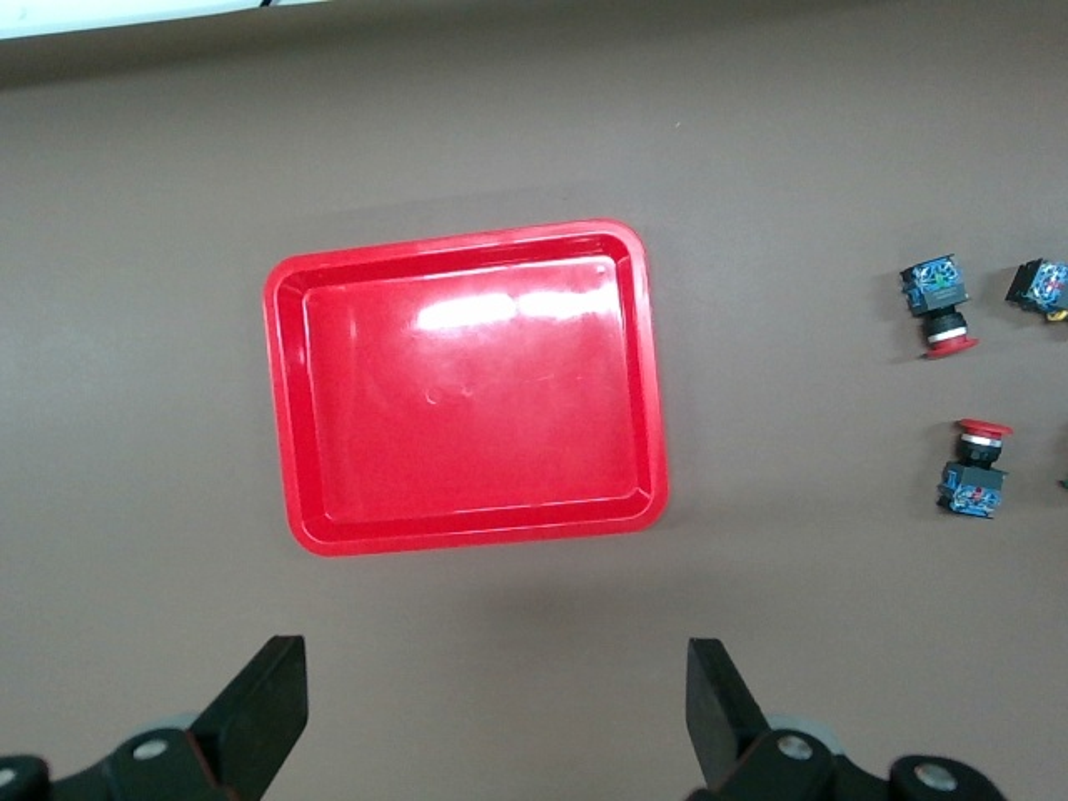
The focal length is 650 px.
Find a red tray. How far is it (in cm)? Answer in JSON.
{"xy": [469, 384], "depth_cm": 57.8}
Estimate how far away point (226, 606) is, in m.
0.604
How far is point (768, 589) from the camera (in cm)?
56.6
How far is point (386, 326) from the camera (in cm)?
58.1
